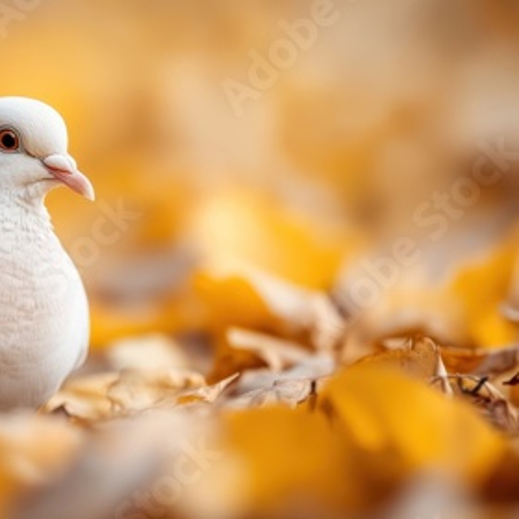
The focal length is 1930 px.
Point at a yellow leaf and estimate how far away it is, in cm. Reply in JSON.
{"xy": [410, 427], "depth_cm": 61.7}
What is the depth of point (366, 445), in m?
0.63
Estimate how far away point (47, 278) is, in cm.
74.1
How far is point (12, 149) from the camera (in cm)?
74.6
